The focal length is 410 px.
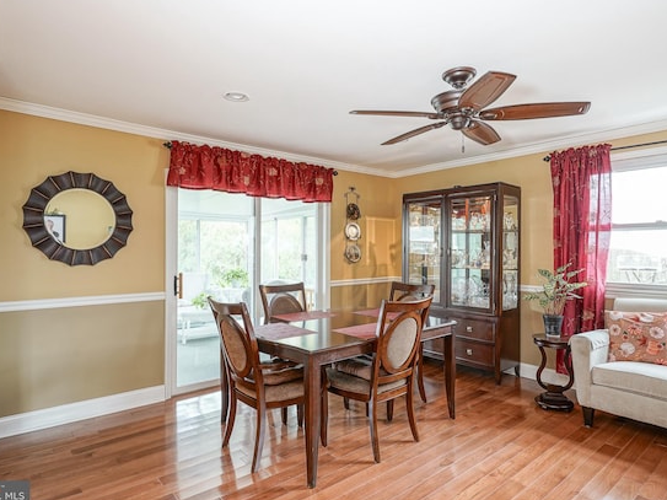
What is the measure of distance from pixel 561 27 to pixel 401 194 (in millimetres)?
3683

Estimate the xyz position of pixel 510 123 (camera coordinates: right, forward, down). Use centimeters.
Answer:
(151, 351, -108)

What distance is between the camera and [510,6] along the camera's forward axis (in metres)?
1.83

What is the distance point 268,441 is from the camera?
9.48ft

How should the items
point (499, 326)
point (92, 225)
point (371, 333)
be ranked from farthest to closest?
1. point (499, 326)
2. point (92, 225)
3. point (371, 333)

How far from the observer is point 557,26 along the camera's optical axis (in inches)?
78.3

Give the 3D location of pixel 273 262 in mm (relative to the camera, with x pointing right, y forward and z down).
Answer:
(-665, 4599, 136)

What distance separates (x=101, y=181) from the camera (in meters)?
3.37

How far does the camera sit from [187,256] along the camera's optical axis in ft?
12.9

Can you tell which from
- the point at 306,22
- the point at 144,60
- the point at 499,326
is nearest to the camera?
the point at 306,22

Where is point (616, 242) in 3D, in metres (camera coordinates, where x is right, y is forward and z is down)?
(2.59, 3.77, -0.07)

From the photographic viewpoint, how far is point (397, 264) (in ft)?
18.8

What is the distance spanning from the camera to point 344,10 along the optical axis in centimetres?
187

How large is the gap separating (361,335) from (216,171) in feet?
7.32

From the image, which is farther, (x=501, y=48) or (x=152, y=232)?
(x=152, y=232)

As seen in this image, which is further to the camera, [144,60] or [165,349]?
[165,349]

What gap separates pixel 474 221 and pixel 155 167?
3.16 meters

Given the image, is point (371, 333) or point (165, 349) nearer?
point (371, 333)

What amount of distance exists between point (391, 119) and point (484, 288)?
200 cm

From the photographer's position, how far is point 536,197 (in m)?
4.23

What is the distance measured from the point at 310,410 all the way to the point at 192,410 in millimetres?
1567

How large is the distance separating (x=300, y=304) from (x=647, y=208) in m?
3.18

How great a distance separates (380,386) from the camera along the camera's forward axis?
9.05 feet
